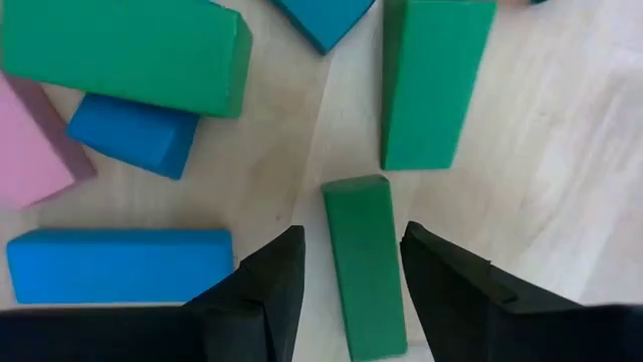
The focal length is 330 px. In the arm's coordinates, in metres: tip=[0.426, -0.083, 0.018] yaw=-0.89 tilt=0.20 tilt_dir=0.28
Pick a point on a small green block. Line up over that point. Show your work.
Small green block: pixel (364, 263)
Spot straight below the gripper: (351, 229)
Offset right in the picture ≈ 0.004 m
Offset up in the picture ≈ -0.014 m
Picture right, in the arm's axes = (cos(yaw), sin(yaw)) = (cos(-0.89), sin(-0.89)) = (0.629, -0.777)
Picture up, in the arm's axes = (-sin(yaw), cos(yaw)) = (0.777, 0.629)
Move = offset right · picture right + offset up · picture up = 0.004 · (0.629, -0.777) + (-0.014) · (0.777, 0.629) = (-0.008, -0.012) m
New position = tip + move = (0.426, -0.083) + (-0.008, -0.012) = (0.418, -0.095) m
Length of the move = √((-0.008)² + (-0.012)²) = 0.014 m
Lined up before moving (within 0.02 m)? 0.014 < 0.02, so yes
